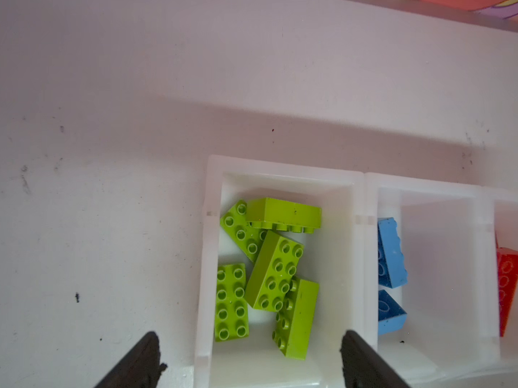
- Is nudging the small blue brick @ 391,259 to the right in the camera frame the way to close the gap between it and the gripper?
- No.
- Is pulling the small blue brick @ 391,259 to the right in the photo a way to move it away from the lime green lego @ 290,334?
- Yes.
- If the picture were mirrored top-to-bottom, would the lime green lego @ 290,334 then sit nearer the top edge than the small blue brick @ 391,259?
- Yes.
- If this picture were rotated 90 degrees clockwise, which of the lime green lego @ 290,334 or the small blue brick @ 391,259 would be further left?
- The lime green lego.
